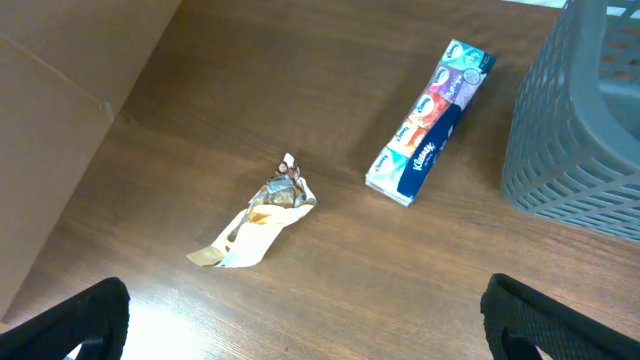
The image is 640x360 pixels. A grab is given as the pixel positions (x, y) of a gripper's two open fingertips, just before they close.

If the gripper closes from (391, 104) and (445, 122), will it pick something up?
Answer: No

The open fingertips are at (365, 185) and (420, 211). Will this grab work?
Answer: No

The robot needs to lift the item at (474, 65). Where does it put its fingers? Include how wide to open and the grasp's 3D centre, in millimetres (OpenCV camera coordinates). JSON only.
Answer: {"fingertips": [[405, 111], [458, 137]], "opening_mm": 90, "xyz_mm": [169, -88, 498]}

